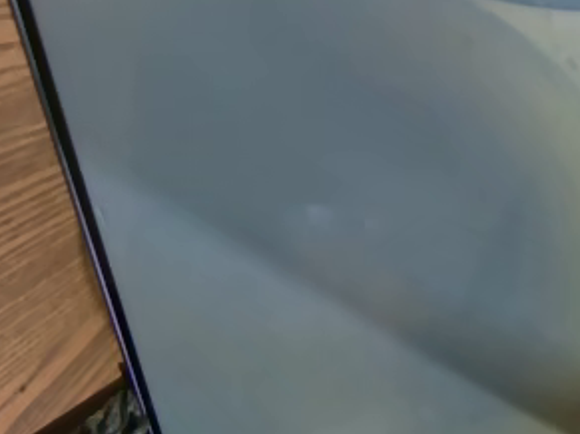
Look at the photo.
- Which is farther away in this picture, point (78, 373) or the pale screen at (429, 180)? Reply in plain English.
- Point (78, 373) is farther.
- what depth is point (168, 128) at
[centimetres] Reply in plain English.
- I'd say 6.7 cm.
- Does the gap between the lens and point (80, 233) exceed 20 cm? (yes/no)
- yes
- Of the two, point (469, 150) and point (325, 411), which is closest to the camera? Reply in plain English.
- Looks like point (469, 150).
